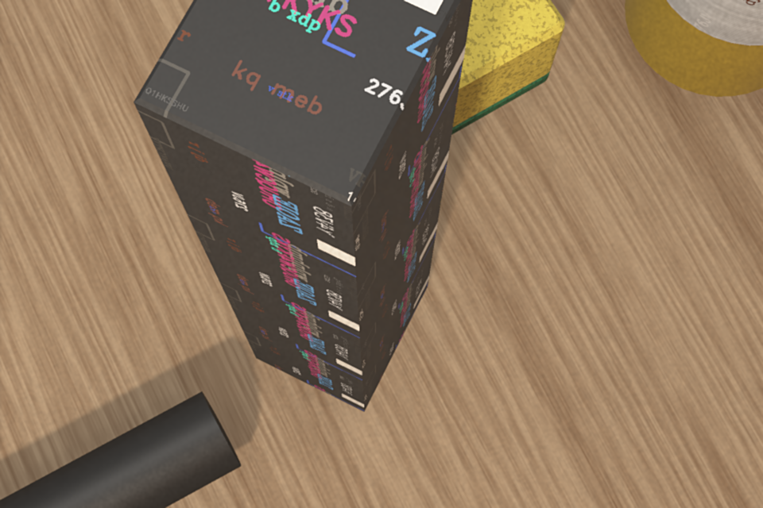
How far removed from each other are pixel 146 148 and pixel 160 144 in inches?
8.18

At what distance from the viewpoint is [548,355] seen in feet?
1.314

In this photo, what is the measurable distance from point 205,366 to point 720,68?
0.597 ft

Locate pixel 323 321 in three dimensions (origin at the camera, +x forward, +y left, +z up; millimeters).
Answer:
(290, 13, -15)

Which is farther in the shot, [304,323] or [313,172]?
[304,323]

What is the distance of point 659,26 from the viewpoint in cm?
40.2

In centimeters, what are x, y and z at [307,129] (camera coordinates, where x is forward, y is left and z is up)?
(19.6, 1.1, 1.9)

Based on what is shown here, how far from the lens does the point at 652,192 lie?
0.414m

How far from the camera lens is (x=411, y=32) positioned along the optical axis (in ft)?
0.657

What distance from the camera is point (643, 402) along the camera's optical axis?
15.62 inches

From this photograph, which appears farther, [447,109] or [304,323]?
[304,323]

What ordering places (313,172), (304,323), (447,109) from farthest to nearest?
(304,323) > (447,109) > (313,172)

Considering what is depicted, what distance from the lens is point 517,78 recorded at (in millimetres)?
403

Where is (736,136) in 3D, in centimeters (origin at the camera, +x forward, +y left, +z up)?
(41.9, -11.3, 3.8)

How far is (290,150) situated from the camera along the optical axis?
0.195m

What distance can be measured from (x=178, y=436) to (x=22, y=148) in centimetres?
11.4

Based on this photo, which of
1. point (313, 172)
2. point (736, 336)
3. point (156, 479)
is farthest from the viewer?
point (736, 336)

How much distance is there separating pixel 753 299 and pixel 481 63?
11.3cm

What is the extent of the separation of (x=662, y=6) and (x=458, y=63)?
179 millimetres

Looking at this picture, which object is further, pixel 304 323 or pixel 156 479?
pixel 156 479

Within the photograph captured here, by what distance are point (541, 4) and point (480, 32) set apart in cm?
2.0

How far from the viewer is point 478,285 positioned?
406mm

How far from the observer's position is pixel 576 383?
39.8 cm
